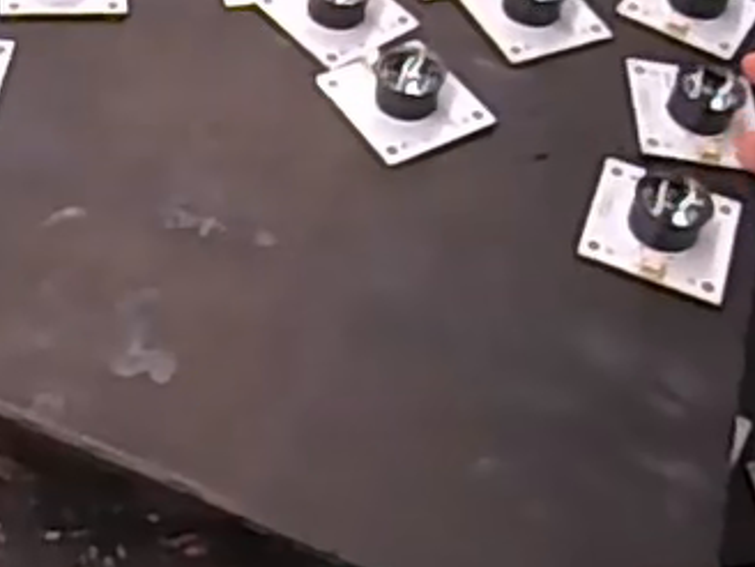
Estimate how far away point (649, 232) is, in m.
0.394
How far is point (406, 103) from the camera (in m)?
0.433
